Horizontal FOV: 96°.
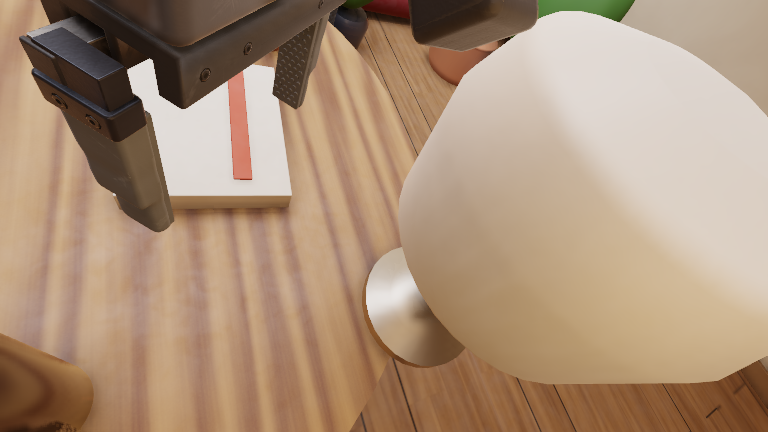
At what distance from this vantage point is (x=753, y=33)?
139.7cm

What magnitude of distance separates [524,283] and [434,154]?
0.359ft

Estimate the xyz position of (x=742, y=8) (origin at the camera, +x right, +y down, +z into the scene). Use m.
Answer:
(1.472, -0.852, 1.417)

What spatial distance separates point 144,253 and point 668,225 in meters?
0.500

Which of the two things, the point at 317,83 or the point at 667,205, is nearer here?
the point at 667,205

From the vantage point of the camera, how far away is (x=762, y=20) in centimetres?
137.2

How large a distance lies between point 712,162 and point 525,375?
0.607 ft

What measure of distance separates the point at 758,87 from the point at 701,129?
6.232 ft

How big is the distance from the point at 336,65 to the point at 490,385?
3.232 feet

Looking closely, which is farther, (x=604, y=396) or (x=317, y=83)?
(x=604, y=396)

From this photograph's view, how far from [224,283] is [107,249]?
13.7cm

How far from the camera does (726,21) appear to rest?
4.795ft

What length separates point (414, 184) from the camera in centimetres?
28.4

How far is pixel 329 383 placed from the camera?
42.8 cm

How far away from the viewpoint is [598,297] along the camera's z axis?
17.2cm

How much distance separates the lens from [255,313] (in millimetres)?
436

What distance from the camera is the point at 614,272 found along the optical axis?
164 mm

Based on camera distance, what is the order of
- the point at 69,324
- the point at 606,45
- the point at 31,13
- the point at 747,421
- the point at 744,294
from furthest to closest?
1. the point at 747,421
2. the point at 31,13
3. the point at 69,324
4. the point at 606,45
5. the point at 744,294

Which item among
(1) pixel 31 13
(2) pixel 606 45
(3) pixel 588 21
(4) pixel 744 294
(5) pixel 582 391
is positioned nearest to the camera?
(4) pixel 744 294

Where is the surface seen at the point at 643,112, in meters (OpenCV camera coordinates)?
(0.129, -0.051, 0.171)

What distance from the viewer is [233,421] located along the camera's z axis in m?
0.374

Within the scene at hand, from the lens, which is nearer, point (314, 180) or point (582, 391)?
point (314, 180)

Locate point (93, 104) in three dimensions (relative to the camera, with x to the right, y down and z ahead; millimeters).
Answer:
(-83, -32, 98)
